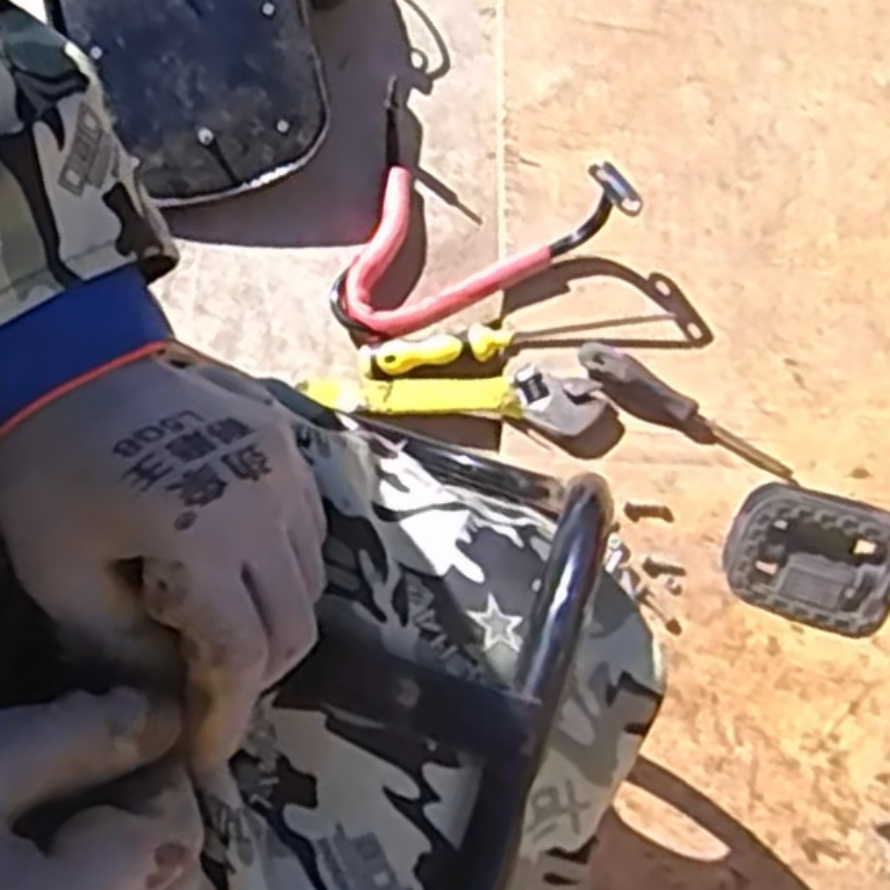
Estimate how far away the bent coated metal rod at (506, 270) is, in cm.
87.6
